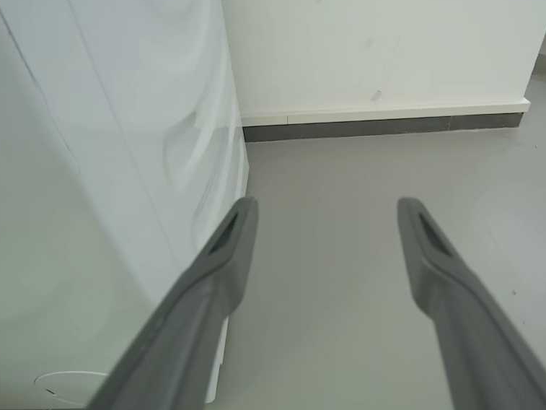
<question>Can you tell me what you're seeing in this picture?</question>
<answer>Two grey gripper fingers point over a smooth grey floor towards a white wall with a dark strip along its base, with a glossy, whitish sheet-like surface on the left.</answer>
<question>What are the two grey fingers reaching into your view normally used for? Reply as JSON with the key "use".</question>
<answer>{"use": "gripping and holding objects"}</answer>
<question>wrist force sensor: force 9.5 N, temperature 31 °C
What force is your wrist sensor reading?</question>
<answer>9.5 N</answer>
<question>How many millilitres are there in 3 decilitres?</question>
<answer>300 millilitres</answer>
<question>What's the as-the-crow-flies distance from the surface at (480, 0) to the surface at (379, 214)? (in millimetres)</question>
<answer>477</answer>
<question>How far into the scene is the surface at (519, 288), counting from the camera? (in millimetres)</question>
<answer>522</answer>
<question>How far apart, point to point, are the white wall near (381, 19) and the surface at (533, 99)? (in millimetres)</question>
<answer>580</answer>
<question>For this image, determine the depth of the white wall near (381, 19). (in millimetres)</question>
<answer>679</answer>
